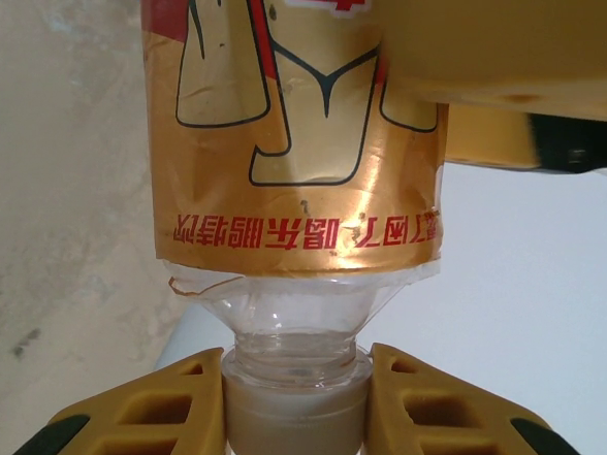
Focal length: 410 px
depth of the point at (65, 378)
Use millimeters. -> 443 millimeters
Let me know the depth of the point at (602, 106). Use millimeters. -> 47 millimeters
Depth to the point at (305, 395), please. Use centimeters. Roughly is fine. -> 7 centimeters
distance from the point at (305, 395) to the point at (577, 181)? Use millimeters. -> 756 millimeters
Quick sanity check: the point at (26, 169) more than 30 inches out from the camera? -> Nope
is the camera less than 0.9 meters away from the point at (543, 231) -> Yep
